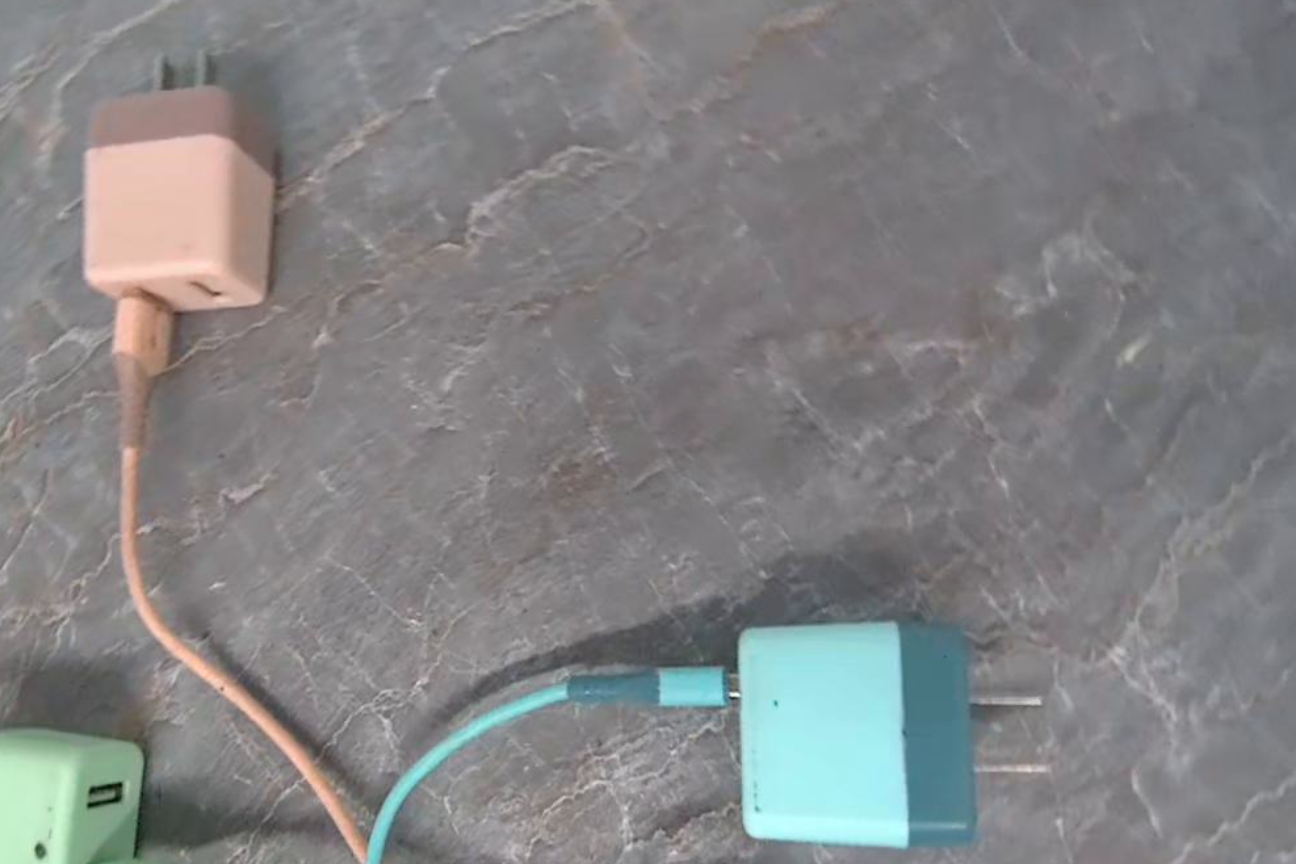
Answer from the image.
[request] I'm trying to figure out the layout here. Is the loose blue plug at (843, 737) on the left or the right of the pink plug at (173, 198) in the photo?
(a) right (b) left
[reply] a
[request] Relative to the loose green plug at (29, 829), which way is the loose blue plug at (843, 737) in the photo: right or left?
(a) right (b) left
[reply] a
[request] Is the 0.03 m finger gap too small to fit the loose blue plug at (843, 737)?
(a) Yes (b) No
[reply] a
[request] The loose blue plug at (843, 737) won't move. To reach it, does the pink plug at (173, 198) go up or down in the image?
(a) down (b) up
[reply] a
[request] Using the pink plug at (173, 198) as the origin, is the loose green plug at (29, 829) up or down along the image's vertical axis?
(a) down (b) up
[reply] a
